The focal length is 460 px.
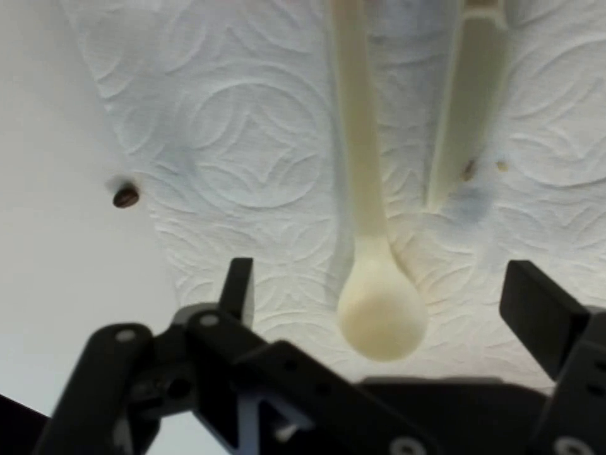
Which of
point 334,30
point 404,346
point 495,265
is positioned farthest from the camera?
point 404,346

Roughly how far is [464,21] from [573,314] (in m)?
0.084

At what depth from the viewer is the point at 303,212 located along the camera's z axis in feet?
0.558

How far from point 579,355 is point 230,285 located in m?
0.088

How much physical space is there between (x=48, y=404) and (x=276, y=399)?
0.244 m

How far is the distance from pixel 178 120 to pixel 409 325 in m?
0.125

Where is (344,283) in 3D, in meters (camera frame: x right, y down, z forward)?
(0.017, 0.023, 0.189)

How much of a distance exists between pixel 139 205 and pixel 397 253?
100 millimetres

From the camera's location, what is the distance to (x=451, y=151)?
0.492 feet

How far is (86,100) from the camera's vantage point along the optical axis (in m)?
0.152

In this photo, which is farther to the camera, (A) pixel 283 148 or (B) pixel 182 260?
(B) pixel 182 260

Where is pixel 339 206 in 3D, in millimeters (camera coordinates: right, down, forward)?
(13, -7, 167)

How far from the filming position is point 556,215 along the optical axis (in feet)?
0.530

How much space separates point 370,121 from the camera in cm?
14.7

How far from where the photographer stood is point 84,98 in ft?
0.497

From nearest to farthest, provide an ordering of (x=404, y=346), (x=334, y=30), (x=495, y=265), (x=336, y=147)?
(x=334, y=30) → (x=336, y=147) → (x=495, y=265) → (x=404, y=346)

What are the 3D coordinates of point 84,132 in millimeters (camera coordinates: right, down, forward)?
(-76, -33, 159)

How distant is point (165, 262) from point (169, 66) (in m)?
0.083

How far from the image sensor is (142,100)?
150 mm

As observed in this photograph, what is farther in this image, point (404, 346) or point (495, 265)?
point (404, 346)

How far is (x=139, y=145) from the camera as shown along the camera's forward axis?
0.525 ft

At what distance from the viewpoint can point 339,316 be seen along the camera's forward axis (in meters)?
0.199

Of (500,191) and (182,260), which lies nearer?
(500,191)
